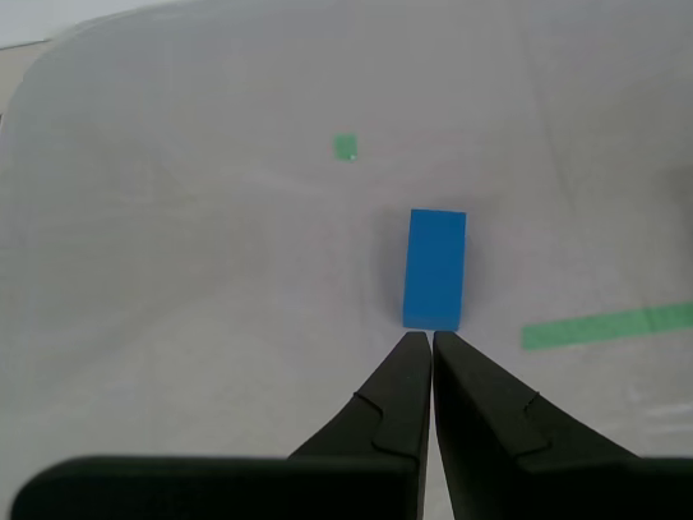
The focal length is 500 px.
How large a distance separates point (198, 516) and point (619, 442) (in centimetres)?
35.8

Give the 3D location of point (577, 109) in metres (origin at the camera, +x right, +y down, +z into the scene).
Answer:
(0.193, -0.126, 0.406)

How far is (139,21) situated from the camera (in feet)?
1.667

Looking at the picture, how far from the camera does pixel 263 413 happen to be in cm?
35.9

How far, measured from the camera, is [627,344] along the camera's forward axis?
0.338 meters

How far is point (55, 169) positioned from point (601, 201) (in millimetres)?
467

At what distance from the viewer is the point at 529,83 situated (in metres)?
0.421

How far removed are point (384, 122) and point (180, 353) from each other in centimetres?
25.0

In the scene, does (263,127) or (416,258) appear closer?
(416,258)

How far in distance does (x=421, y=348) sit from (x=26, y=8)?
56.7cm

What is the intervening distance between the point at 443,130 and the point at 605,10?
19.1 cm

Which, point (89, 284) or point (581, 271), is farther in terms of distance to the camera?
point (89, 284)

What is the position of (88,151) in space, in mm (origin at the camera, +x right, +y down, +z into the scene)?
(-231, -97, 464)

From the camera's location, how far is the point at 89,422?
0.377m

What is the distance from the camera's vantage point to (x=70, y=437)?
1.229 feet

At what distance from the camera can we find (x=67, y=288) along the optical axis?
0.419 metres

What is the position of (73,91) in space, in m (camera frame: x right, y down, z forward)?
(-0.258, -0.159, 0.491)

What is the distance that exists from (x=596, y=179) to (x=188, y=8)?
416 millimetres

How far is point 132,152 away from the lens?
456 millimetres

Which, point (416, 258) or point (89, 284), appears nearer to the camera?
point (416, 258)

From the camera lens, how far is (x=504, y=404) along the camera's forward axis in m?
0.068
